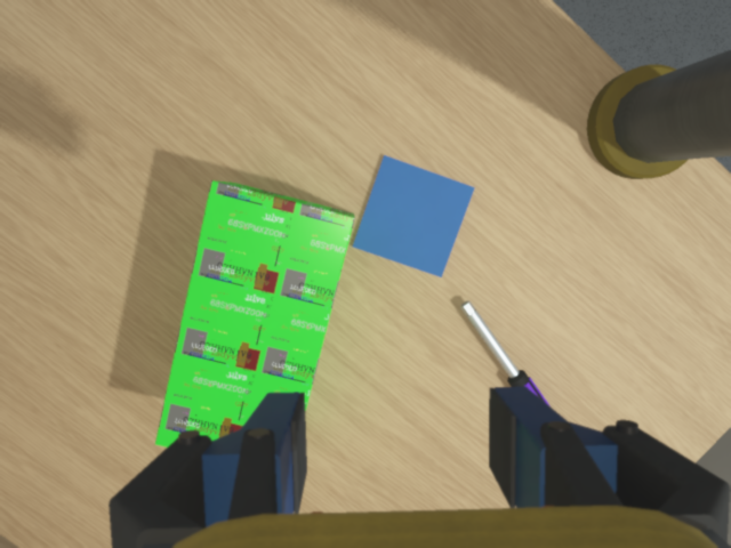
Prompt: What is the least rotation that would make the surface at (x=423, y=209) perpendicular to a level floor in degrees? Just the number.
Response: 90

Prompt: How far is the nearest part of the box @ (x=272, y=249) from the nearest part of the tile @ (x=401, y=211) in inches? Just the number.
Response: 0.2

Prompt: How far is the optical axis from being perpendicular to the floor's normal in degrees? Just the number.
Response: 81

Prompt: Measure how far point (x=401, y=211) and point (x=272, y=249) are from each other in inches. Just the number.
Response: 5.0

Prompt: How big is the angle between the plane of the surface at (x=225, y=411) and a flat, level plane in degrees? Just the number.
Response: 0

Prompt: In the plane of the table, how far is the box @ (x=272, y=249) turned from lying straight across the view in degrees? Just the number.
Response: 76

